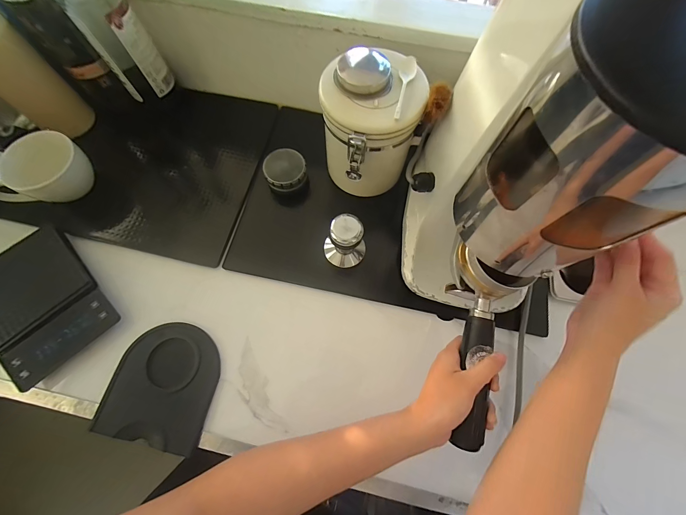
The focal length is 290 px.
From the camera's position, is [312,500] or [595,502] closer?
[312,500]

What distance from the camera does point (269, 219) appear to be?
0.457 metres

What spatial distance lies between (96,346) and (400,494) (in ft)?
1.368

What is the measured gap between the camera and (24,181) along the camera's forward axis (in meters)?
0.401

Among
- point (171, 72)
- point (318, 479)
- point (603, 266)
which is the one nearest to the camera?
point (318, 479)

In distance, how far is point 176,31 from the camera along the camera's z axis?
1.359ft

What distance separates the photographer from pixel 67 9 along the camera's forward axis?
351 millimetres

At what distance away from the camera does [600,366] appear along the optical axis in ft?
0.851

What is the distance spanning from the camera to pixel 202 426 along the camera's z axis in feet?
1.138

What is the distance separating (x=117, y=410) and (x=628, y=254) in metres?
0.560

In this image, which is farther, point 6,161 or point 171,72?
point 171,72

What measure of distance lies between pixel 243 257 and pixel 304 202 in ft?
0.432

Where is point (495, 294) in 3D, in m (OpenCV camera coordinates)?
(0.165, 0.040, 0.319)

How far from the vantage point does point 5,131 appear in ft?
1.475

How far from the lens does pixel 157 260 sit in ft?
1.358

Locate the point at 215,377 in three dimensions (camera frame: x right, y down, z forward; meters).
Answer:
(-0.159, 0.149, 0.367)

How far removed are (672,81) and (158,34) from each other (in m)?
0.556

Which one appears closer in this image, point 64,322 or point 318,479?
point 318,479

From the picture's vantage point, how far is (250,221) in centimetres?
43.9

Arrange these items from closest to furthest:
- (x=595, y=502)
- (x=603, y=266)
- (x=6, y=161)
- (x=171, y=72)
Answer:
1. (x=603, y=266)
2. (x=595, y=502)
3. (x=6, y=161)
4. (x=171, y=72)

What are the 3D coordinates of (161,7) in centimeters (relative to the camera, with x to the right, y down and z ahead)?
(-23.6, -32.5, 38.2)

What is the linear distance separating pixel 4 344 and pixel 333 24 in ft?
1.805

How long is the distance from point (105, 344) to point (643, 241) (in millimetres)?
605
